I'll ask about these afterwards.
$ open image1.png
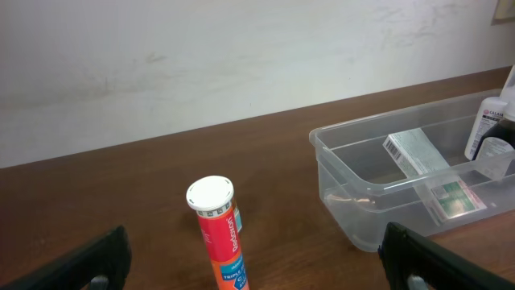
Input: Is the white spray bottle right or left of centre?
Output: Right.
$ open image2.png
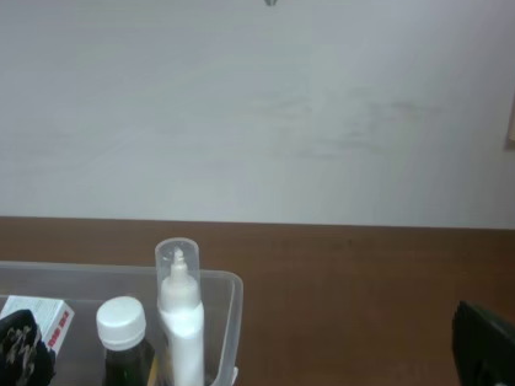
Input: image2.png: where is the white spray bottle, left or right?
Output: Left.
